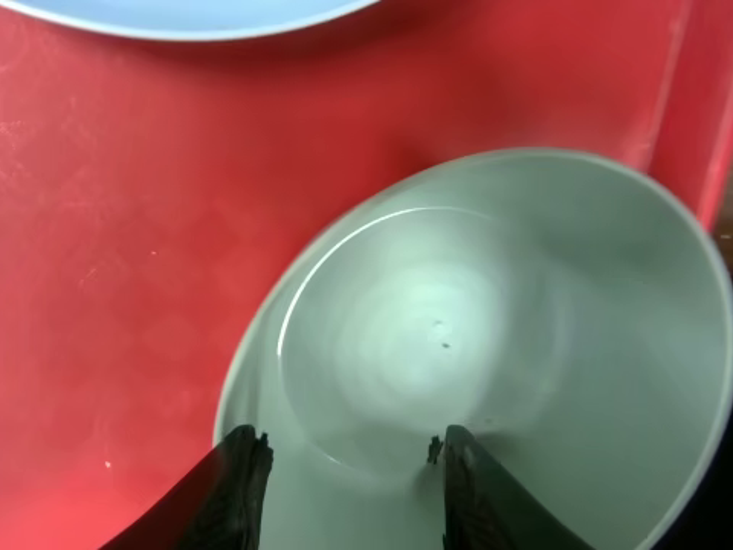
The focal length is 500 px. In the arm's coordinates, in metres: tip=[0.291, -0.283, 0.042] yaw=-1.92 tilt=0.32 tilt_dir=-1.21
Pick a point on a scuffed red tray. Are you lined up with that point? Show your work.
Scuffed red tray: at (51, 229)
Going straight down, the gripper lands at: (313, 361)
Gap right in the picture ≈ -0.061 m
Gap up in the picture ≈ 0.037 m
Picture right, in the arm's axes = (cos(yaw), sin(yaw)) = (cos(-1.92), sin(-1.92)) = (-0.342, -0.940)
Picture up, in the arm's axes = (-sin(yaw), cos(yaw)) = (0.940, -0.342)
Move = gap right · picture right + gap up · picture up = -0.061 · (-0.342, -0.940) + 0.037 · (0.940, -0.342) = (0.056, 0.045) m
New position = tip + move = (0.291, -0.283) + (0.056, 0.045) = (0.347, -0.238) m
Length of the move = √(0.056² + 0.045²) = 0.072 m
Lined up (within 0.02 m)? 0.072 ≥ 0.02, so no
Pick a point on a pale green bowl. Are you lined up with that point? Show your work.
Pale green bowl: at (507, 306)
Going straight down, the gripper lands at: (313, 361)
Gap right in the picture ≈ 0.055 m
Gap up in the picture ≈ 0.014 m
Picture right, in the arm's axes = (cos(yaw), sin(yaw)) = (cos(-1.92), sin(-1.92)) = (-0.342, -0.940)
Picture up, in the arm's axes = (-sin(yaw), cos(yaw)) = (0.940, -0.342)
Move = gap right · picture right + gap up · picture up = 0.055 · (-0.342, -0.940) + 0.014 · (0.940, -0.342) = (-0.006, -0.056) m
New position = tip + move = (0.291, -0.283) + (-0.006, -0.056) = (0.285, -0.339) m
Length of the move = √((-0.006)² + (-0.056)²) = 0.056 m
Lined up (within 0.02 m)? 0.056 ≥ 0.02, so no
